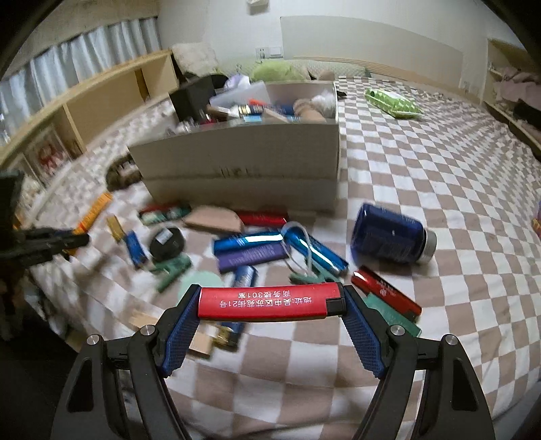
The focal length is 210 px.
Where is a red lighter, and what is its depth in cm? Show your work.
Location: (271, 301)
Edges: (271, 286), (272, 322)
Size in pixels = sqrt((272 - 271)^2 + (322 - 286)^2) = 36 px
Actual size ≈ 1.8 cm
Distance from the camera = focal length * actual size / size in pixels = 210 * 1.8 / 36 = 10.5 cm
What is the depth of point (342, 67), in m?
0.827
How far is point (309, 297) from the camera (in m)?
0.101
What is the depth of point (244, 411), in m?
0.122
